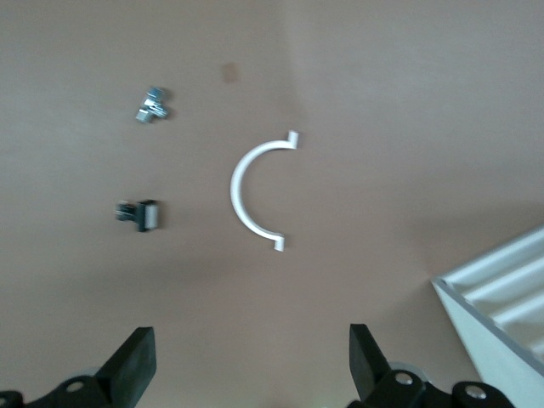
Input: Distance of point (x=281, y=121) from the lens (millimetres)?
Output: 533 millimetres
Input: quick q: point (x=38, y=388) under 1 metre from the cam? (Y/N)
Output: Y
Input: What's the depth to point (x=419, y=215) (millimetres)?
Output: 563 millimetres
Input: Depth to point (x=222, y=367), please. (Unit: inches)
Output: 24.4 inches
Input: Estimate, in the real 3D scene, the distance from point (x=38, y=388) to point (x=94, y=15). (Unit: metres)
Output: 0.680 metres
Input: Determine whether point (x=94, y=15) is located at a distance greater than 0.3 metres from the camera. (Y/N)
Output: Y
